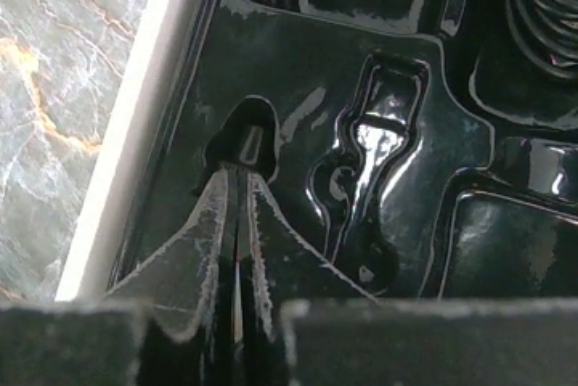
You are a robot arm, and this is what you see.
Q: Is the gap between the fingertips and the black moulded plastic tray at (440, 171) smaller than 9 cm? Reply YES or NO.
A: YES
